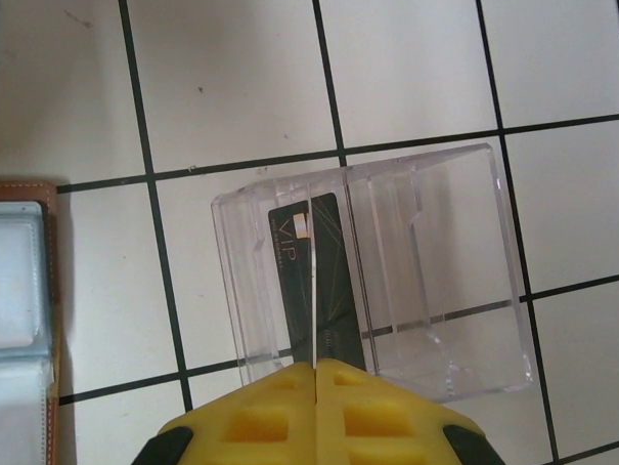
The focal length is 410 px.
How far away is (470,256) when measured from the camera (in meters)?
0.233

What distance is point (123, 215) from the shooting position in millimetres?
198

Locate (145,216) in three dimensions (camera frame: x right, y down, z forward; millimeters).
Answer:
(-81, -8, 200)

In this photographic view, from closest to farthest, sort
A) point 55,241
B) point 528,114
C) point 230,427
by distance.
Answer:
point 230,427, point 55,241, point 528,114

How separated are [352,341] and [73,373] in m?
0.135

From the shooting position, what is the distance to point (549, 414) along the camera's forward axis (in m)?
0.240

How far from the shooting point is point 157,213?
0.659ft

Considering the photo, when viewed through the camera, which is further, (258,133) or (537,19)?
(537,19)

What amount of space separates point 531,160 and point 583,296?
9.0 centimetres

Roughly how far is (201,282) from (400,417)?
6.02 inches

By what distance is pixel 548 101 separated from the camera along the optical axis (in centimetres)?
24.8

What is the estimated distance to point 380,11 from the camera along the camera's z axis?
8.99 inches

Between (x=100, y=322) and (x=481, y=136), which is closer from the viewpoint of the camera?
(x=100, y=322)

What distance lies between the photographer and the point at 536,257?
242 mm

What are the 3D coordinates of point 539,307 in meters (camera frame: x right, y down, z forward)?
(0.138, 0.045, 0.241)

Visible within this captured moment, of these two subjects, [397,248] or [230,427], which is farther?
[397,248]

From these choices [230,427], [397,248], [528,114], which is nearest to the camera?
[230,427]

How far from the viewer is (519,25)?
0.245 m

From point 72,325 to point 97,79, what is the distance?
0.396 feet

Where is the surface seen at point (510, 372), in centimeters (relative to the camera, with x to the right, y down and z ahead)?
(11.7, 8.2, 23.5)

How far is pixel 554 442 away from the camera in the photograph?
0.239 m

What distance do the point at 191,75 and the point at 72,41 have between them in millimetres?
59

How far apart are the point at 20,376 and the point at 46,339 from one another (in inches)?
0.74
